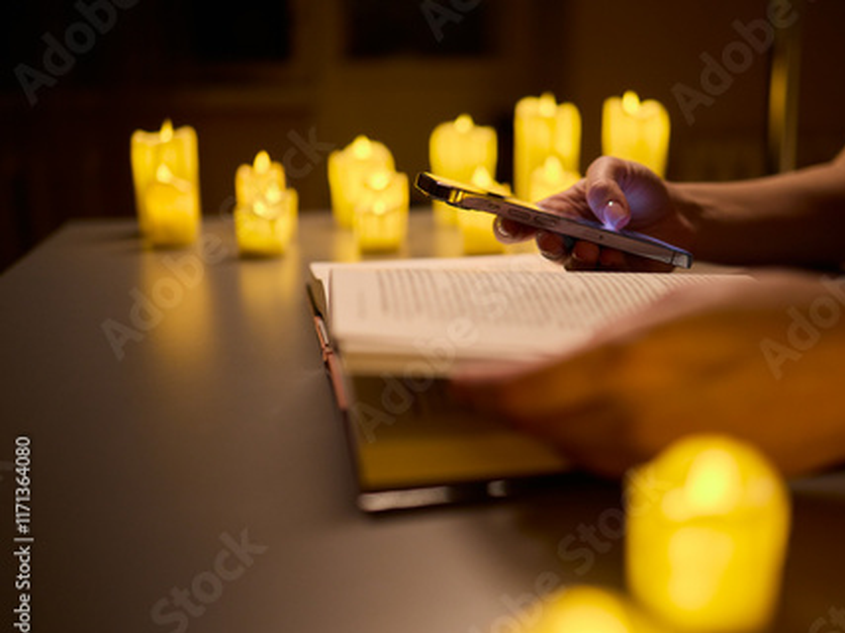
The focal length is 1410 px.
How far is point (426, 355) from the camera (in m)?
0.507
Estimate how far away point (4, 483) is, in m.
0.519
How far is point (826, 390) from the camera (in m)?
0.486
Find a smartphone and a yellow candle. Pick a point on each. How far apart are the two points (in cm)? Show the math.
Smartphone: pixel (551, 220), depth ≈ 70.8 cm
Yellow candle: pixel (707, 537), depth ≈ 41.8 cm
Gap in the image plane ≈ 12.2 cm
Depth gap = 70.8 - 41.8 = 29.0 cm
Straight-line distance = sqrt(gap in the image plane^2 + depth gap^2) = sqrt(12.2^2 + 29.0^2) = 31.5 cm
